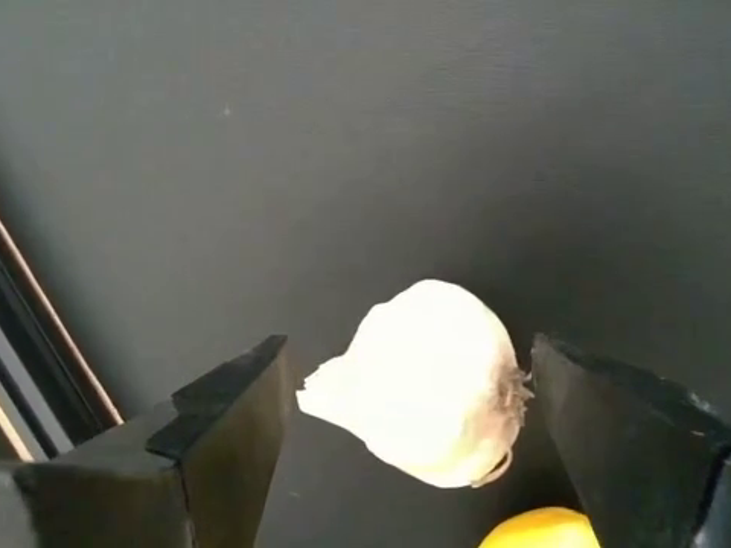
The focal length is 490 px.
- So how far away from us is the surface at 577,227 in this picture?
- ~12.9 centimeters
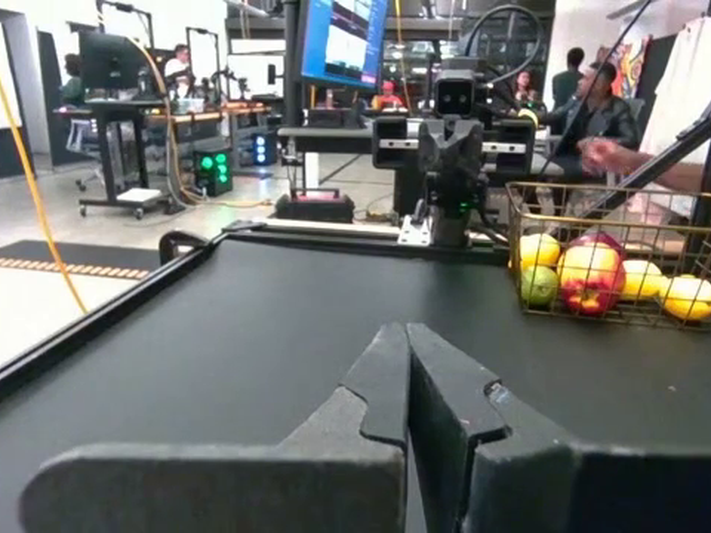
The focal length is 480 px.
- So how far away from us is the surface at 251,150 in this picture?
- ~516.1 centimeters
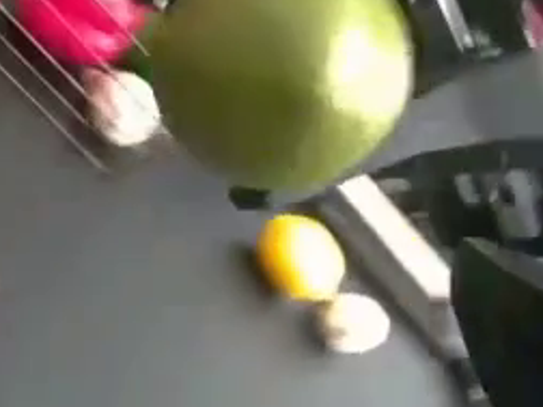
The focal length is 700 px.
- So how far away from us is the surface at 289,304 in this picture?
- ~57.8 centimeters
